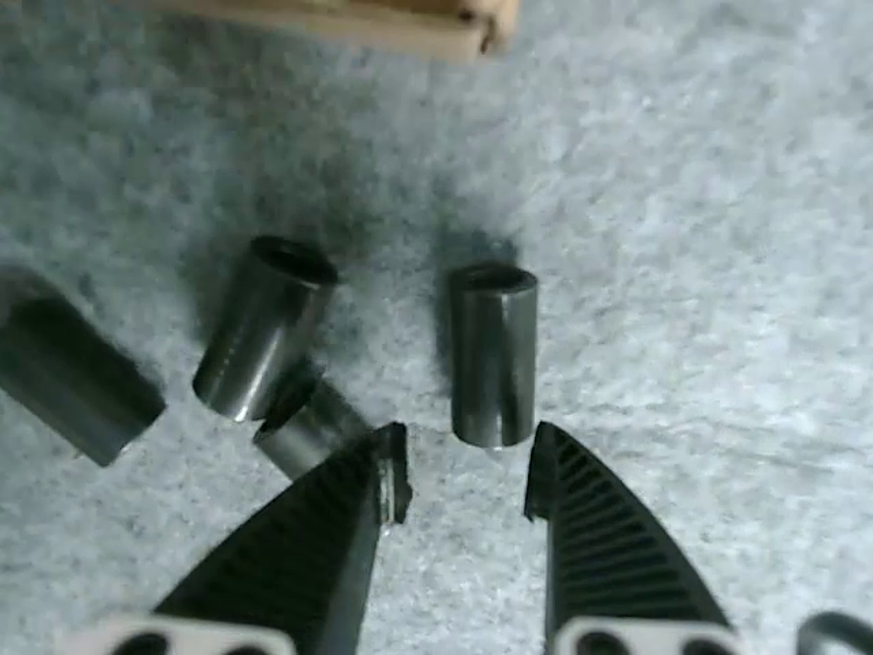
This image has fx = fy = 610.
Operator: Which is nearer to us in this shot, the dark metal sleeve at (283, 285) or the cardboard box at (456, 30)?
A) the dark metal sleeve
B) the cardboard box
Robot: B
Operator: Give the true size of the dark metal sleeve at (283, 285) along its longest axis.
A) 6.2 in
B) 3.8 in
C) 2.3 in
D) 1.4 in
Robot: D
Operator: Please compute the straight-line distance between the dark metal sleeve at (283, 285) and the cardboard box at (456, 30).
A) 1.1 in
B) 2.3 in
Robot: B
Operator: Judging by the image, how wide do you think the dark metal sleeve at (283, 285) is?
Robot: 0.7 in
